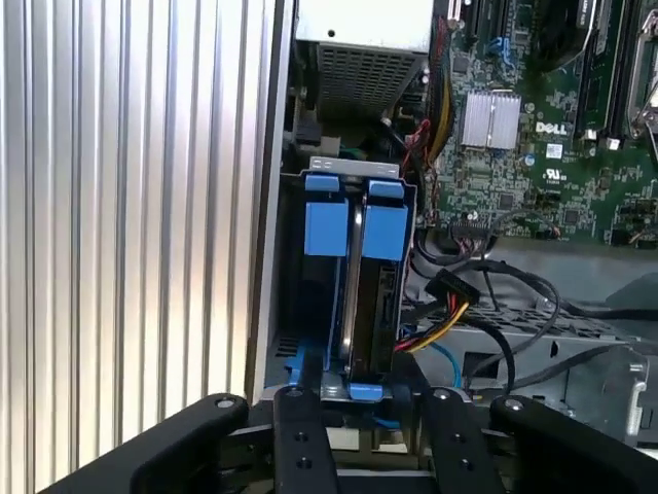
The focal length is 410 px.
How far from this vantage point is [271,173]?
7.38 inches

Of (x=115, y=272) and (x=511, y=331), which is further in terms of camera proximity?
(x=115, y=272)

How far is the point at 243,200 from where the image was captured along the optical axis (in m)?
0.364

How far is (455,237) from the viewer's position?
0.338m

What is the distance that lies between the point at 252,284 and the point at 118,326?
0.130 meters

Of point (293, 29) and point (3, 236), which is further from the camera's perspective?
point (3, 236)

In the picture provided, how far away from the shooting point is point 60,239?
0.361 m

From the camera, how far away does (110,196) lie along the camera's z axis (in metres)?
0.358

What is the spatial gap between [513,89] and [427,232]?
0.136m

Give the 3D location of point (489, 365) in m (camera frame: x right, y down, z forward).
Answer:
(0.106, 0.076, 0.269)

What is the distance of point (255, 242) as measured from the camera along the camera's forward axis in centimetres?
36.8

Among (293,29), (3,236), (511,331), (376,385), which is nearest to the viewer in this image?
(293,29)

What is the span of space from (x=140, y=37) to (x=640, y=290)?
44.6cm

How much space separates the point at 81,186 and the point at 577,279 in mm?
451

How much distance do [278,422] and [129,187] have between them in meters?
0.323

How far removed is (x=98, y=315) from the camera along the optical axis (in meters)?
0.369

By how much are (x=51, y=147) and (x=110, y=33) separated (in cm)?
11.1

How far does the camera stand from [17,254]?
0.363 m

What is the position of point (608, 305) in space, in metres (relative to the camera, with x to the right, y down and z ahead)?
(0.220, 0.042, 0.318)

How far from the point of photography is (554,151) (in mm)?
338

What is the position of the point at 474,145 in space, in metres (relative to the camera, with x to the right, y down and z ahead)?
(0.119, -0.088, 0.335)

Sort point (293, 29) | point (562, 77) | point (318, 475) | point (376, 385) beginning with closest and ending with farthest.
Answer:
point (318, 475) → point (293, 29) → point (376, 385) → point (562, 77)

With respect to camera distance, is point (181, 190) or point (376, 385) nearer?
point (376, 385)
